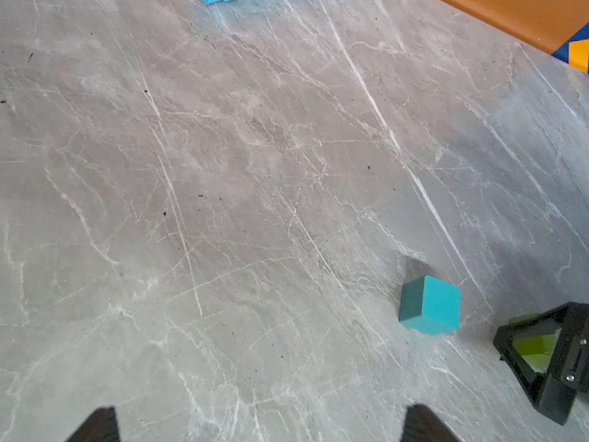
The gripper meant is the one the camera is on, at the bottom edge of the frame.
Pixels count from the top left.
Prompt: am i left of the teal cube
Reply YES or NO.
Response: YES

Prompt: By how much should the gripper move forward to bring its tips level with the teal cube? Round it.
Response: Approx. 0.16 m.

